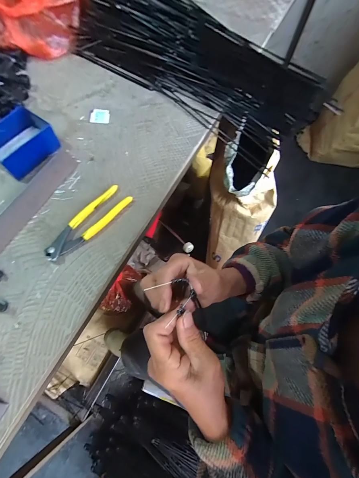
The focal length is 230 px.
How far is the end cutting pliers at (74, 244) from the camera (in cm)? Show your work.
Edge pixels: (45, 254), (118, 189)
Real size across the view ~ 16.0 cm
Size in the image = sqrt((118 - 45)**2 + (254 - 189)**2) = 98 px
Distance = focal length * real size / size in the image = 230 * 16.0 / 98 = 37.6 cm
